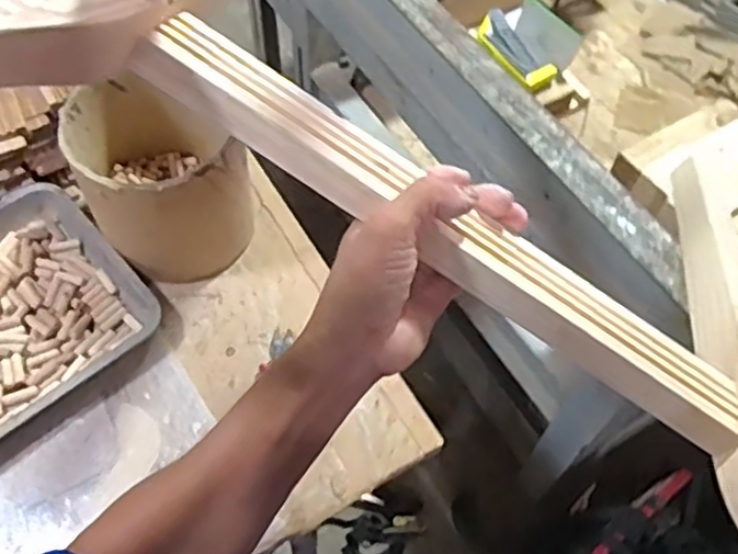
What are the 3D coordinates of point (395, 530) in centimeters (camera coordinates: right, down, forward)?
(5.4, 52.8, 147.3)

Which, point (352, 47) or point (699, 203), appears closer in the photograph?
point (699, 203)

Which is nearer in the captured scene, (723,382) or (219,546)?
(219,546)

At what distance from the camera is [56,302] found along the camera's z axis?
34.03 inches

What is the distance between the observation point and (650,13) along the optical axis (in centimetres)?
175.5

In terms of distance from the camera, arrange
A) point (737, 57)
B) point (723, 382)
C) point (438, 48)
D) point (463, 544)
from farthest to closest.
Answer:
point (737, 57)
point (463, 544)
point (438, 48)
point (723, 382)

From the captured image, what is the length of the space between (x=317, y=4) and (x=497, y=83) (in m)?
0.538

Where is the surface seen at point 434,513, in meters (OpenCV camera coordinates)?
(0.139, 0.506, 1.513)

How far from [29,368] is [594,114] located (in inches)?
52.22

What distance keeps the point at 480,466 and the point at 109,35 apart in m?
1.343

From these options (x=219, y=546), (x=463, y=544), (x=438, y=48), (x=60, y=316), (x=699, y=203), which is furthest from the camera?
(x=463, y=544)

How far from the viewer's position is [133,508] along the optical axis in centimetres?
41.0

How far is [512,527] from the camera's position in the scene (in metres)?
1.488

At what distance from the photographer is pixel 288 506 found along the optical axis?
76.9cm

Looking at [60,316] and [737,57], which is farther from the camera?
[737,57]

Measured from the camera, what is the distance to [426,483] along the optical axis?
1542 mm

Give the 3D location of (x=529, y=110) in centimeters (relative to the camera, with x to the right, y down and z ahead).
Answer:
(22.2, -23.2, 101.7)

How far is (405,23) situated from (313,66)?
1.497 ft

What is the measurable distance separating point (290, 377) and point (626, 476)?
1.287 m

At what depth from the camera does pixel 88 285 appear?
88.6 cm

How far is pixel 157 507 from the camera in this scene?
40.6 cm

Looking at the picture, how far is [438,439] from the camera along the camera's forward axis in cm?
82.0
